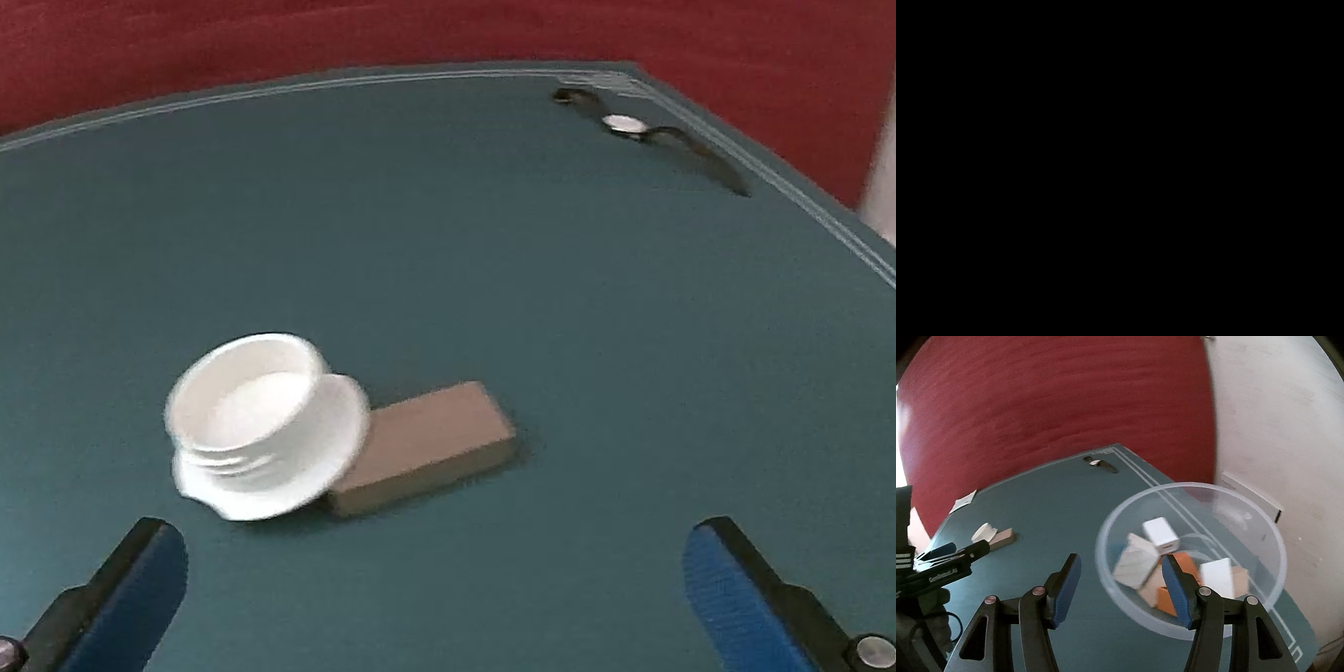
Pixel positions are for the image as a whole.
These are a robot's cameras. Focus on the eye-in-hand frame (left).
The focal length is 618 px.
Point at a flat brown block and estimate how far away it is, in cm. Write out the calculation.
Location: (427, 462)
Endpoints: (349, 469), (507, 417)
Size in pixels = √((507 − 349)² + (469 − 417)²) = 166 px
True size ≈ 5.3 cm
Depth = focal length × true size / size in pixels = 618 × 5.3 / 166 = 19.7 cm
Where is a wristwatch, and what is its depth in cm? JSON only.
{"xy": [646, 134], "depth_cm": 40.4}
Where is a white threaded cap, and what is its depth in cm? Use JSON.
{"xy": [263, 427], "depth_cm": 17.4}
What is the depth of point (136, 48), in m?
0.428
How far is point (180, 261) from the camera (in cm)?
27.8
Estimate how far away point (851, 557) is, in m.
0.168
